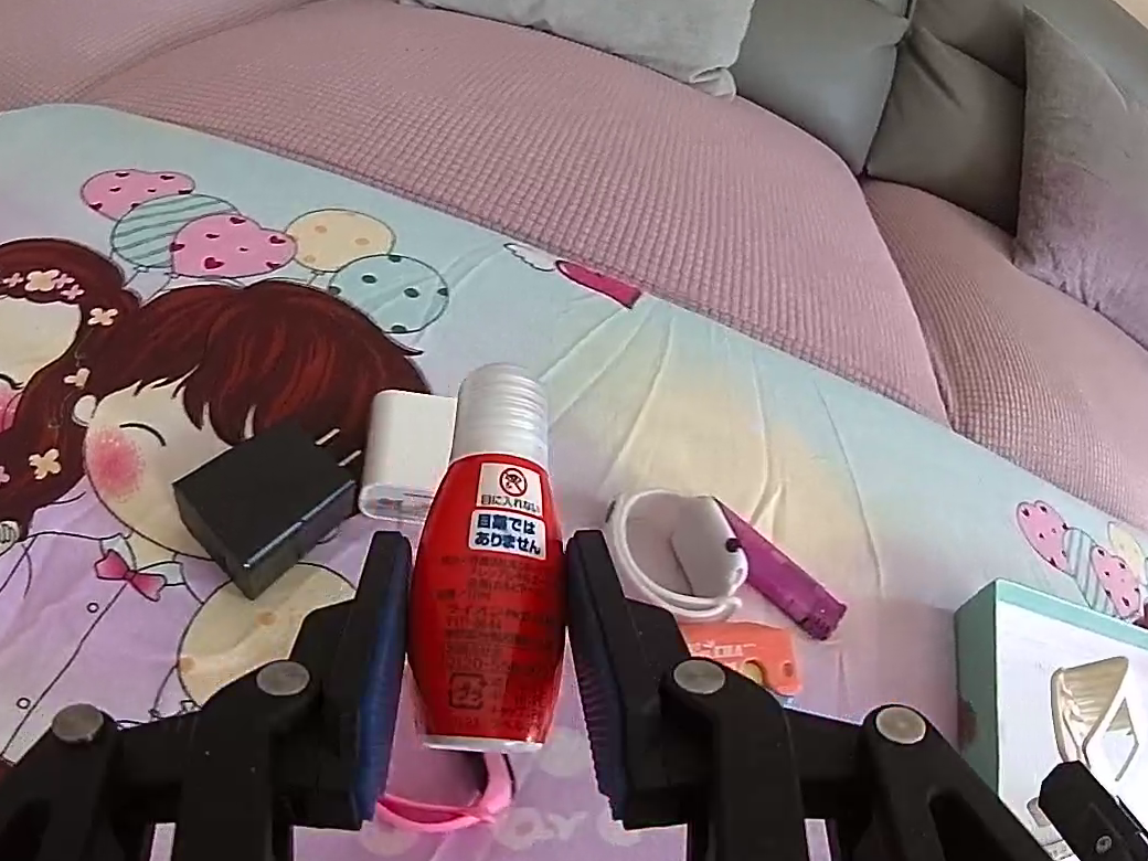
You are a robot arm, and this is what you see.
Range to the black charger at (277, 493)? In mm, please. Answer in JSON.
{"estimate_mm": 215}
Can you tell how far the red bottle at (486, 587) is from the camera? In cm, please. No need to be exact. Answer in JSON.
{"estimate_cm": 11}
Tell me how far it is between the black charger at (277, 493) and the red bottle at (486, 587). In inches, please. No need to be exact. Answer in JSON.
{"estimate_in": 5}
